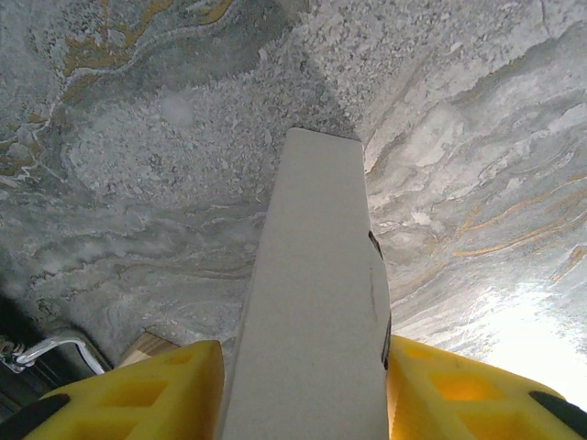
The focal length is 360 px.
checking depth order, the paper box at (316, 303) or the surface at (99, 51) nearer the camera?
paper box at (316, 303)
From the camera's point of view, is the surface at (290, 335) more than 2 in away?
yes
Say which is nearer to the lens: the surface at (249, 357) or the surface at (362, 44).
surface at (249, 357)
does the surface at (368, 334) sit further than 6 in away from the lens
no
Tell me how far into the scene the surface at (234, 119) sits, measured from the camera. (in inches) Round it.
5
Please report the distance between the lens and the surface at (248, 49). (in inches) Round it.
4
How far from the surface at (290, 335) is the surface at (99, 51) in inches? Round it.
4
